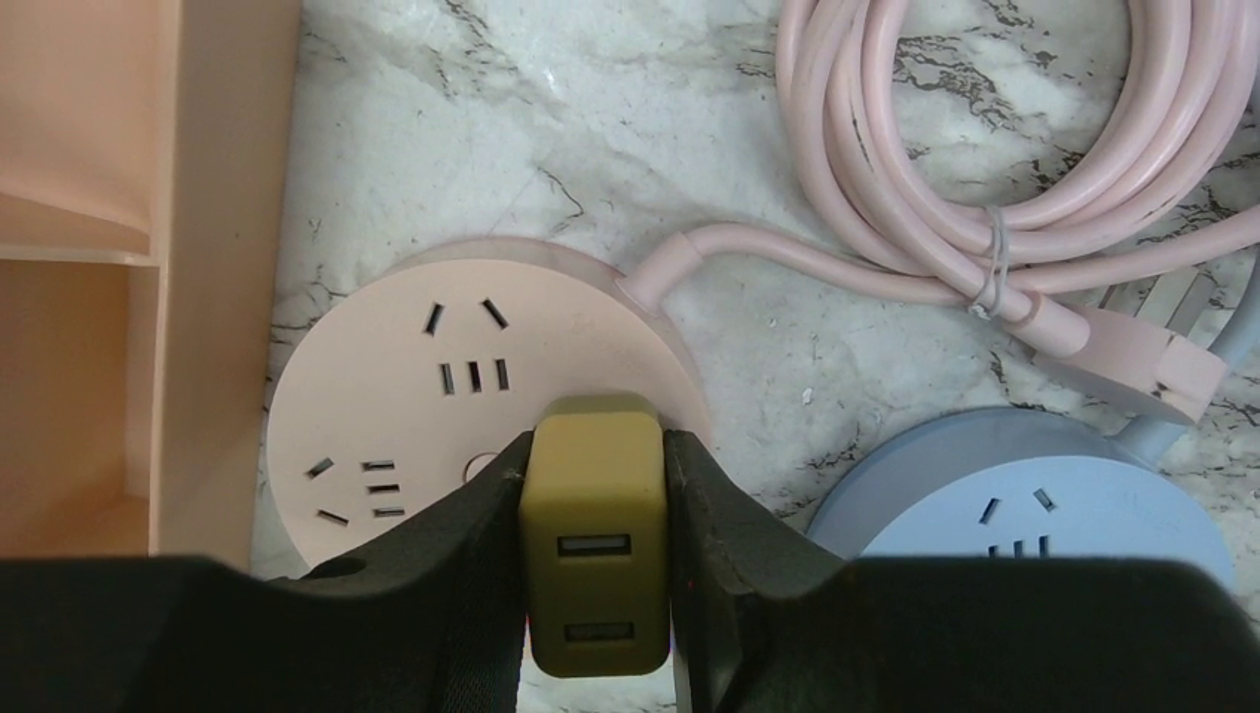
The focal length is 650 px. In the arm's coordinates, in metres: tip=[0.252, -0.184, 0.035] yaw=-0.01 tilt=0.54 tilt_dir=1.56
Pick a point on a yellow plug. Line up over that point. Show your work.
Yellow plug: at (592, 498)
Spot straight below the gripper: (604, 444)
Offset right in the picture ≈ 0.000 m
Offset up in the picture ≈ 0.008 m (as if seen from straight overhead; perspective puts the point's pixel below the landing spot)
Picture right, in the arm's axes = (cos(yaw), sin(yaw)) = (cos(-0.01), sin(-0.01)) = (1.000, -0.010)
Picture up, in the arm's axes = (-sin(yaw), cos(yaw)) = (0.010, 1.000)
Move = offset right * picture right + offset up * picture up = 0.000 * (1.000, -0.010) + 0.008 * (0.010, 1.000) = (0.000, 0.008) m
Target = tip + move = (0.252, -0.184) + (0.000, 0.008) = (0.252, -0.176) m
Distance to move = sqrt(0.000^2 + 0.008^2) = 0.008 m
Already lined up (within 0.02 m)? 0.008 < 0.02, so yes
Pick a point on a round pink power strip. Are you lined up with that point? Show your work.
Round pink power strip: at (497, 327)
Spot straight below the gripper: (604, 444)
Offset right in the picture ≈ -0.023 m
Offset up in the picture ≈ 0.027 m
Picture right, in the arm's axes = (cos(yaw), sin(yaw)) = (cos(-0.01), sin(-0.01)) = (1.000, -0.010)
Picture up, in the arm's axes = (-sin(yaw), cos(yaw)) = (0.010, 1.000)
Move = offset right * picture right + offset up * picture up = -0.023 * (1.000, -0.010) + 0.027 * (0.010, 1.000) = (-0.023, 0.027) m
Target = tip + move = (0.252, -0.184) + (-0.023, 0.027) = (0.229, -0.157) m
Distance to move = sqrt((-0.023)^2 + 0.027^2) = 0.035 m
Lined up (within 0.02 m)? 0.035 >= 0.02, so no
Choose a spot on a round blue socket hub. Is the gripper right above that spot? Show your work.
Round blue socket hub: at (999, 482)
Spot straight below the gripper: (604, 444)
Offset right in the picture ≈ 0.096 m
Offset up in the picture ≈ -0.011 m
Picture right, in the arm's axes = (cos(yaw), sin(yaw)) = (cos(-0.01), sin(-0.01)) = (1.000, -0.010)
Picture up, in the arm's axes = (-sin(yaw), cos(yaw)) = (0.010, 1.000)
Move = offset right * picture right + offset up * picture up = 0.096 * (1.000, -0.010) + (-0.011) * (0.010, 1.000) = (0.096, -0.012) m
Target = tip + move = (0.252, -0.184) + (0.096, -0.012) = (0.348, -0.196) m
Distance to move = sqrt(0.096^2 + (-0.012)^2) = 0.097 m
Lined up (within 0.02 m)? 0.097 >= 0.02, so no
